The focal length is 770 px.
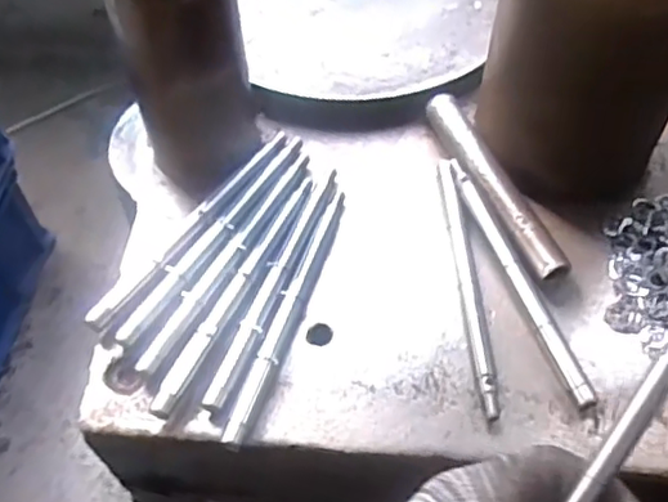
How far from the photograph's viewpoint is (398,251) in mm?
446

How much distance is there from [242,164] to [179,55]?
0.285ft

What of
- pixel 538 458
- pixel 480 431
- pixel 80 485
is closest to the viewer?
pixel 538 458

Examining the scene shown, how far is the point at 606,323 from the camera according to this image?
1.355 feet

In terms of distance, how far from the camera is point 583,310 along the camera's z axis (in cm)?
41.9

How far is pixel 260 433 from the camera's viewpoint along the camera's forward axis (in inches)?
14.93

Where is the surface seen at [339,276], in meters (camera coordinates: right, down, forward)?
(0.003, 0.014, 0.438)

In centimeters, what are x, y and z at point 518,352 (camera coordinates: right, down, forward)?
(9.9, 5.4, 40.5)

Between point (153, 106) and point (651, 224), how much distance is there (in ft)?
0.96

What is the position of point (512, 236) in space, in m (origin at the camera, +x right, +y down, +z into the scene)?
(0.100, -0.008, 0.425)

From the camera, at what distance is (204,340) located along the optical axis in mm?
400

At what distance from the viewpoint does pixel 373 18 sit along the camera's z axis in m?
0.53

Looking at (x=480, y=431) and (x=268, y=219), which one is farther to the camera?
(x=268, y=219)

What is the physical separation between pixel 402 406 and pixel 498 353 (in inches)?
2.36

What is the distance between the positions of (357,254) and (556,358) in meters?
0.13

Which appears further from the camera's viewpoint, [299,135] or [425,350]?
[299,135]

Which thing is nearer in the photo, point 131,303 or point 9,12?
point 131,303

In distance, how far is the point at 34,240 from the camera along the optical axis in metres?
0.93

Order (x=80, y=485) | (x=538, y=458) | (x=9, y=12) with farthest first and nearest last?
(x=9, y=12) → (x=80, y=485) → (x=538, y=458)

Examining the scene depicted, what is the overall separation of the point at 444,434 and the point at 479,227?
0.12m

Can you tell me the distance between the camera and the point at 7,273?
0.89 meters

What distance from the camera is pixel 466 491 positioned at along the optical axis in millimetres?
294

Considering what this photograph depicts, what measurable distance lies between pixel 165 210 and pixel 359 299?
0.437 feet
